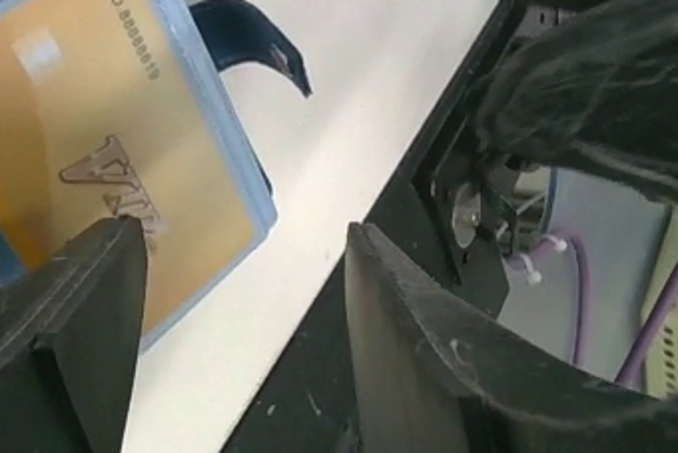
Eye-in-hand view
fingertip plane to the gold credit card: 3.0 cm
the gold credit card lateral displacement: left 3.9 cm
